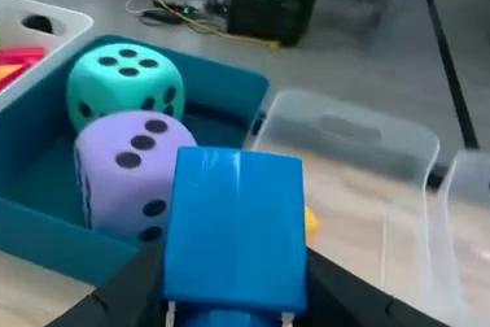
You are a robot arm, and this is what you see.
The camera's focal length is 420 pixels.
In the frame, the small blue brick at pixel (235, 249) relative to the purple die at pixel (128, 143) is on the right.
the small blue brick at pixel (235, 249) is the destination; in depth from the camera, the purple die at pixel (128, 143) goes closer
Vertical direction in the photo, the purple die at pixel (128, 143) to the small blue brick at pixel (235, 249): down.
